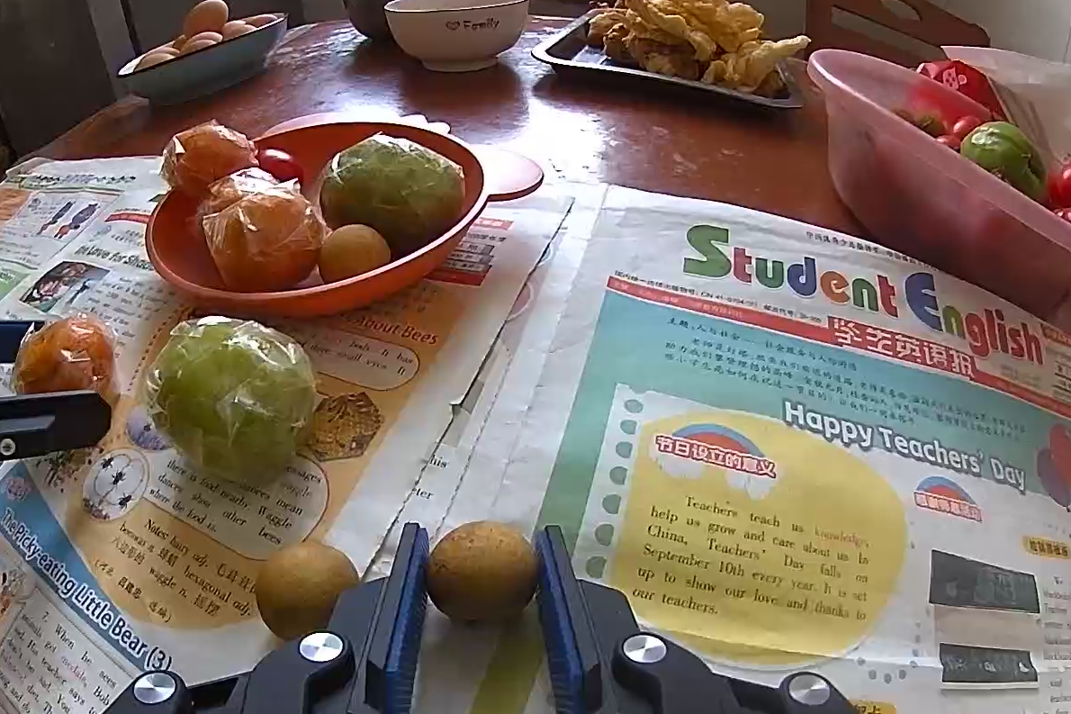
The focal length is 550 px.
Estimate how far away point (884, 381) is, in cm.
15.7
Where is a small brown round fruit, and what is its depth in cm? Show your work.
Location: (484, 563)
Opposite edges: (481, 521), (481, 620)
Size in the image = 620 - 521 = 99 px
Real size: about 2.1 cm
Distance = focal length * real size / size in the image = 550 * 2.1 / 99 = 11.7 cm
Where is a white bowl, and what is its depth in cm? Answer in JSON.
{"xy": [449, 31], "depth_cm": 33.1}
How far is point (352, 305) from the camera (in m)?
0.170
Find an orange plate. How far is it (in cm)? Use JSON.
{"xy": [179, 254], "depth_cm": 20.2}
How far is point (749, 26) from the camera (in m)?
0.310
